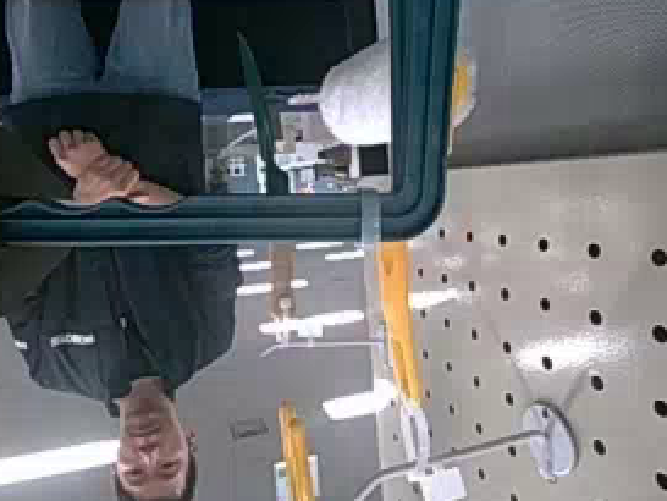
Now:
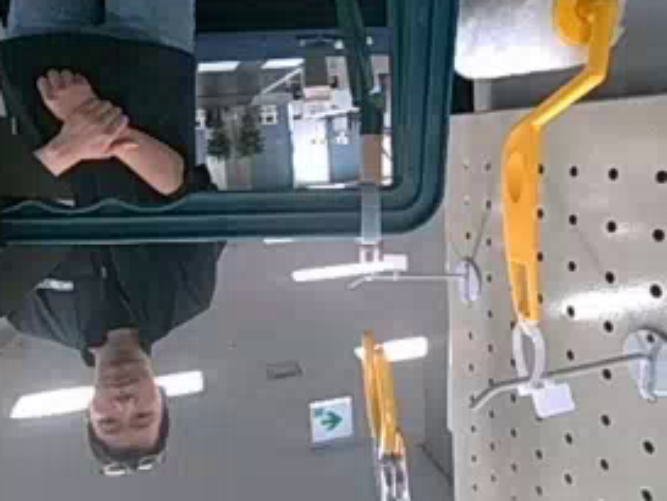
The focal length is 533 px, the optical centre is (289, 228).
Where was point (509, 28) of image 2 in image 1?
[364, 96]
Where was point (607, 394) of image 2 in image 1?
[514, 473]
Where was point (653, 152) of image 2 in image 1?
[536, 219]
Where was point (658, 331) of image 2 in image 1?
[552, 406]
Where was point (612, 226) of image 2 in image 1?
[505, 293]
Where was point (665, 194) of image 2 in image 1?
[547, 262]
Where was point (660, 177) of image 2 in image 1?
[542, 245]
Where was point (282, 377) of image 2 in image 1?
[247, 436]
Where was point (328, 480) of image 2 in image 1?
out of view
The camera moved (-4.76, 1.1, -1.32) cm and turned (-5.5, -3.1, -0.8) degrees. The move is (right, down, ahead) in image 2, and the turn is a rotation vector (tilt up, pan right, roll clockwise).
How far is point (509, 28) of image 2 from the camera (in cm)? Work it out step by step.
Same point in image 1: (364, 96)
Lens distortion: small
Corrected for the turn = (364, 96) rotated by (5.5, 3.1, 0.8) degrees = (399, 40)
Parallax in x = 399 − 509 = -110 px
Pixels from centre = 399 − 289 = 110 px
Depth = (focal length × move right − pixels from centre × move ahead) / parallax = (533 × (-4.76) − 110 × (-1.32)) / (-110) = (-2537.08 − (-145.2)) / (-110) = -2391.88 / (-110) = 21.7 cm
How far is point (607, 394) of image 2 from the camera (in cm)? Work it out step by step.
Same point in image 1: (514, 473)
Lens distortion: small
Corrected for the turn = (514, 473) rotated by (5.5, 3.1, 0.8) degrees = (536, 422)
Parallax in x = 536 − 607 = -71 px
Pixels from centre = 536 − 289 = 247 px
Depth = (focal length × move right − pixels from centre × move ahead) / parallax = (533 × (-4.76) − 247 × (-1.32)) / (-71) = (-2537.08 − (-326.04)) / (-71) = -2211.04 / (-71) = 31.1 cm
